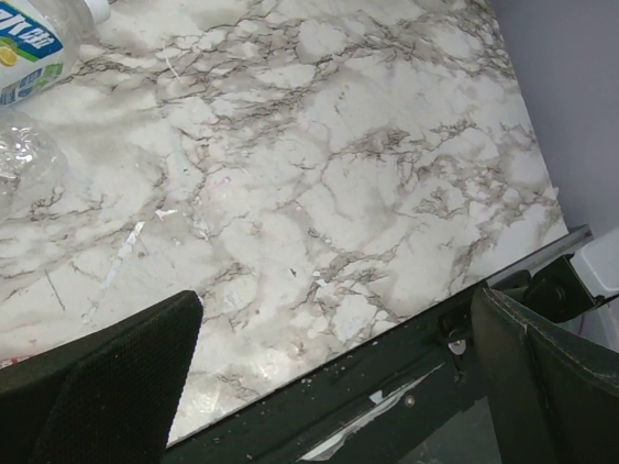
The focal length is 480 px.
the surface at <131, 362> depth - 10.8 cm
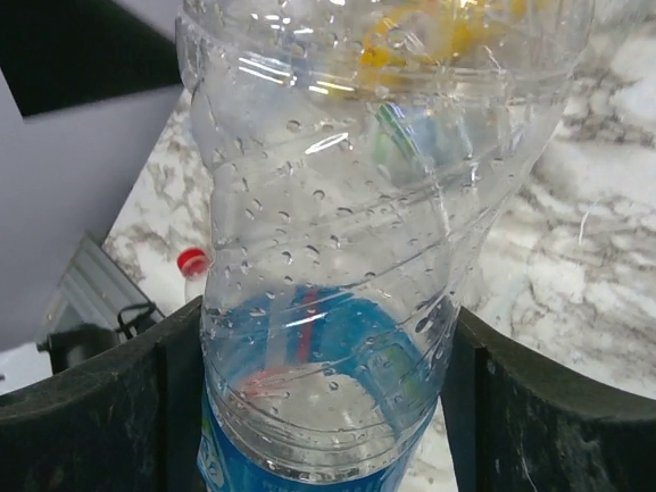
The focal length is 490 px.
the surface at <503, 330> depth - 38.2 cm
